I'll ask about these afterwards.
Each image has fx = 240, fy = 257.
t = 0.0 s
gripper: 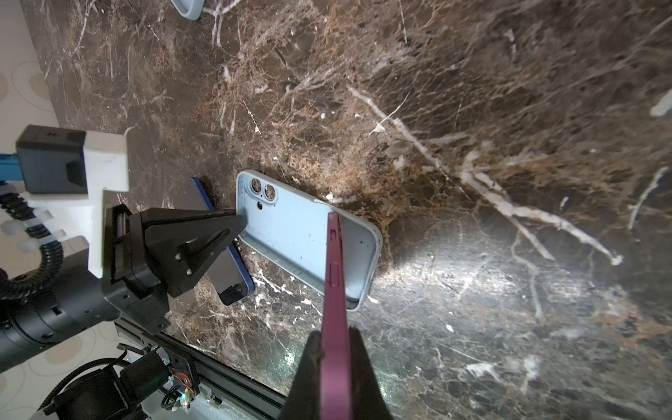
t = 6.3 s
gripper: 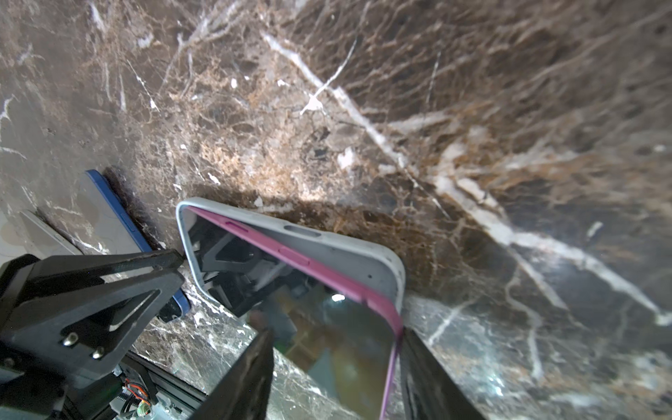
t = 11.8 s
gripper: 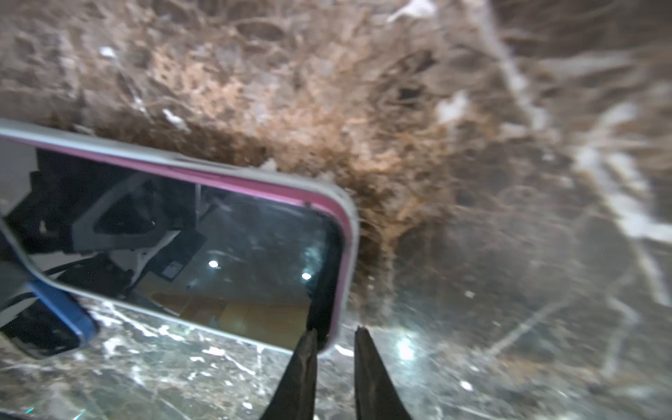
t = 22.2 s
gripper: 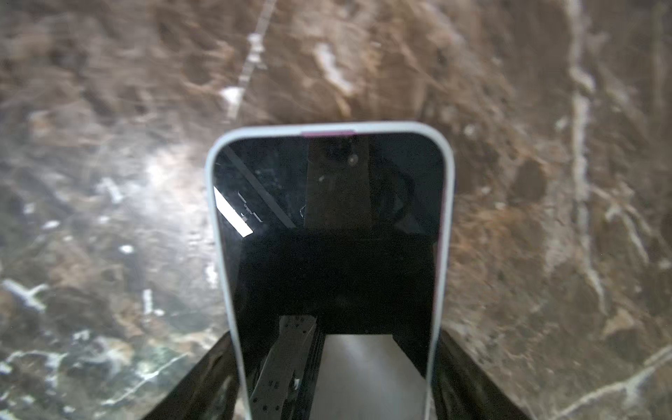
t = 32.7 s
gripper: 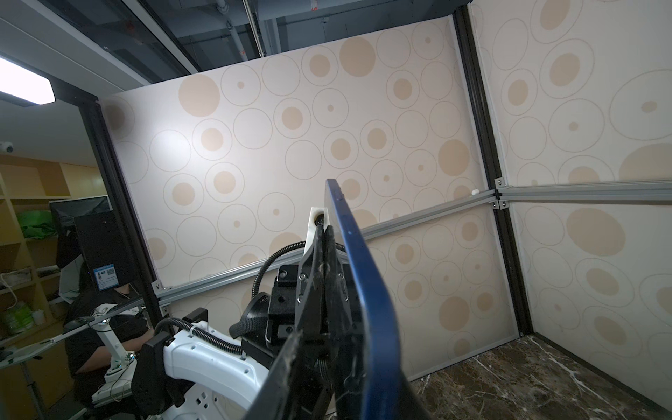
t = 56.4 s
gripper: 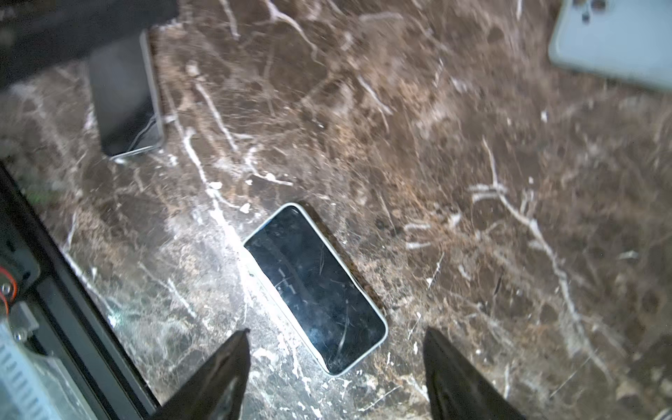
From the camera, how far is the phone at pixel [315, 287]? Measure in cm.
about 22.2 cm
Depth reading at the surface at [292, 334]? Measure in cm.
about 23.3 cm
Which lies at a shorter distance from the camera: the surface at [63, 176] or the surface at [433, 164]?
the surface at [433, 164]
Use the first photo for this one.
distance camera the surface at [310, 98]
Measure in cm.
about 18.1 cm
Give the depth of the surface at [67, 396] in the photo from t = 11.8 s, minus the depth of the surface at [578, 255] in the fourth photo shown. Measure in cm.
8.4 cm
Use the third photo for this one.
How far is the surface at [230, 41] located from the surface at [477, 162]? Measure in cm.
about 8.3 cm
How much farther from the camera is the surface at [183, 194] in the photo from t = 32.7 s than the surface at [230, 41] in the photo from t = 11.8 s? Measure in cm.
57.0 cm
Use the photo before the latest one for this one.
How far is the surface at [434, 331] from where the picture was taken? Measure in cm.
about 74.4 cm
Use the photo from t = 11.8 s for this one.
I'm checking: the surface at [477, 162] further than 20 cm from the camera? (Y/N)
N
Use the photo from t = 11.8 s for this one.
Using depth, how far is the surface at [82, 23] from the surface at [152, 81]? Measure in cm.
about 2.6 cm
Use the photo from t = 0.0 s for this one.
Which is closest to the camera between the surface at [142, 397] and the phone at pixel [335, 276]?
the phone at pixel [335, 276]
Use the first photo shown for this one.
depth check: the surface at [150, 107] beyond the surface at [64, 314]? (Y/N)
Y
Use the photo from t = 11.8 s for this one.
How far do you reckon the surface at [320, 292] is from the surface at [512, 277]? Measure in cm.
about 6.9 cm
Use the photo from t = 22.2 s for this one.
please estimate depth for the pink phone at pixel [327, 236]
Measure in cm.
about 8.8 cm
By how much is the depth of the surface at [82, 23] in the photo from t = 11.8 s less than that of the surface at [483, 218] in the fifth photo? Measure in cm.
67.1 cm
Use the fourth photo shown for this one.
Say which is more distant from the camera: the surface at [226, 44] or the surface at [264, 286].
the surface at [264, 286]
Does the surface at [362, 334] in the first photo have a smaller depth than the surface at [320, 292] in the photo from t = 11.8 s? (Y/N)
N
